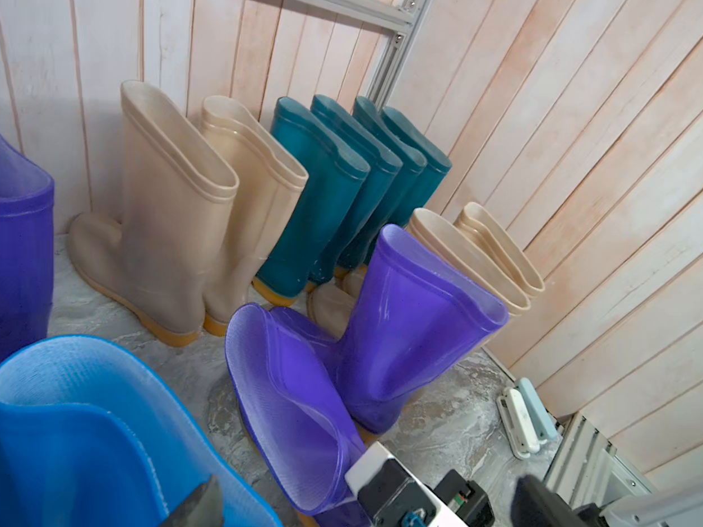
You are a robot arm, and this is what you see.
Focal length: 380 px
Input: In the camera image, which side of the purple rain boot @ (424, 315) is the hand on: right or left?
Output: left
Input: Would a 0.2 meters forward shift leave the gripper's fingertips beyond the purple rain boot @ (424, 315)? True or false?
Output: false
